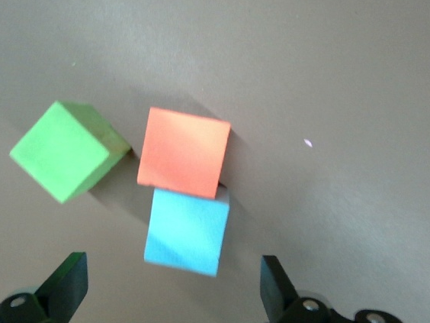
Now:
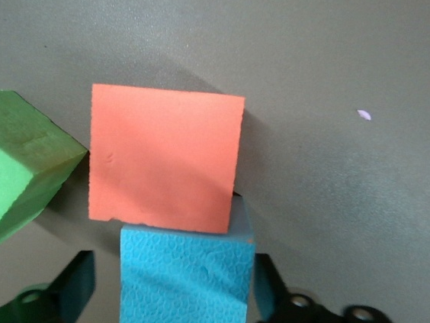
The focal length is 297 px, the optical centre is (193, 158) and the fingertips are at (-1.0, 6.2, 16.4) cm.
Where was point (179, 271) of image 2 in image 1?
[185, 217]
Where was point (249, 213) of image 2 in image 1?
[230, 198]
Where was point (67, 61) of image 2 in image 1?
[126, 91]
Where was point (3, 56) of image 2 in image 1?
[87, 83]
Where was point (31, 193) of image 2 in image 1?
[103, 165]
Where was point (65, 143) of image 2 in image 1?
[119, 140]
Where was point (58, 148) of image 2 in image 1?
[117, 142]
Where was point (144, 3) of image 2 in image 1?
[179, 61]
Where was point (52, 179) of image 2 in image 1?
[112, 160]
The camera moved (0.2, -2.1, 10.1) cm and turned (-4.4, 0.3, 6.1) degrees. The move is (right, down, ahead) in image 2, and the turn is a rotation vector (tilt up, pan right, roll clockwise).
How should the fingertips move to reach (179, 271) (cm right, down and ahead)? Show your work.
Match in image 1: (185, 217)
Lens distortion: small
With the camera's turn undone = (185, 217) rotated by (4.4, -0.3, -6.1) degrees = (189, 194)
Parallax in y = 194 - 271 = -77 px
Pixels from centre = 194 - 158 = 36 px
Depth = (focal length * move down - pixels from centre * move ahead) / parallax = (297 * (-2.1) - 36 * 10.1) / (-77) = (-623.7 - 363.6) / (-77) = -987.3 / (-77) = 12.8 cm
Right of the camera = (x - centre x) * depth / focal length = (179 - 193) * 12.8 / 297 = -0.6 cm
Down from the camera = (y - centre y) * depth / focal length = (271 - 158) * 12.8 / 297 = 4.9 cm
Offset = (right, down, depth) - fingertips = (-0.6, 4.9, 12.8) - (-1.0, 6.2, 16.4) = (0.4, -1.3, -3.6) cm
Between the fingers? maybe
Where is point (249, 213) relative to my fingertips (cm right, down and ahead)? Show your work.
Match in image 1: (230, 198)
Lens distortion: small
With the camera's turn undone = (230, 198) rotated by (4.4, -0.3, -6.1) degrees = (231, 171)
Parallax in y = 171 - 213 = -42 px
Pixels from centre = 171 - 158 = 13 px
Depth = (focal length * move down - pixels from centre * move ahead) / parallax = (297 * (-2.1) - 13 * 10.1) / (-42) = (-623.7 - 131.3) / (-42) = -755 / (-42) = 18.0 cm
Right of the camera = (x - centre x) * depth / focal length = (249 - 193) * 18.0 / 297 = 3.4 cm
Down from the camera = (y - centre y) * depth / focal length = (213 - 158) * 18.0 / 297 = 3.3 cm
Offset = (right, down, depth) - fingertips = (3.4, 3.3, 18.0) - (-1.0, 6.2, 16.4) = (4.4, -2.9, 1.6) cm
Between the fingers? no
